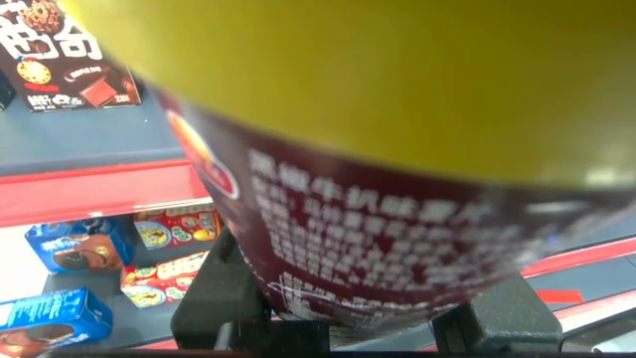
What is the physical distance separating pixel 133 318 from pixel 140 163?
1.370 ft

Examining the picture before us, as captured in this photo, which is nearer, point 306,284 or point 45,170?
point 306,284

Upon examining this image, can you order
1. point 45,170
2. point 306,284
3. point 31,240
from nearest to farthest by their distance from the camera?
point 306,284, point 45,170, point 31,240

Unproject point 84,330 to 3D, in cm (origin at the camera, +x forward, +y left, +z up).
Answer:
(49.4, 35.2, -22.2)

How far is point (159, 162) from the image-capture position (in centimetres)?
26.8

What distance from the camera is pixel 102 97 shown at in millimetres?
289

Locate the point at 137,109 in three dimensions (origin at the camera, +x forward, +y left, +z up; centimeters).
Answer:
(30.0, 16.5, 6.8)

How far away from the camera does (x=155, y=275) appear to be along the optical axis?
0.529 metres

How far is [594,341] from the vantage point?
1.030ft

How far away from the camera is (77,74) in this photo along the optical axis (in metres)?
0.269

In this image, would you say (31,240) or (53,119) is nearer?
(53,119)

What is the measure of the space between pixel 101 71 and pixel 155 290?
0.394 metres

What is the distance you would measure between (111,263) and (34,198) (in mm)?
365

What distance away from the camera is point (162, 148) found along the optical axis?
274 mm

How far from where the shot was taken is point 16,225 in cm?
25.4

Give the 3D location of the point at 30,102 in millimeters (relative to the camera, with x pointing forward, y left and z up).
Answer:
(277, 244, 69)

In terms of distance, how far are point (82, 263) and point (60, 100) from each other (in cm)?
38.5

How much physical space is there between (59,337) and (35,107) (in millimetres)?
388

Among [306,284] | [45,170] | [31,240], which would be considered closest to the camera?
[306,284]

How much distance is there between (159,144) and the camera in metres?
0.276

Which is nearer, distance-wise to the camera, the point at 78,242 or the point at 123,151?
the point at 123,151

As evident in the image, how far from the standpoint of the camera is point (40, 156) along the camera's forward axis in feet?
0.829

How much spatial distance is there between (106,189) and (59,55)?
111 mm
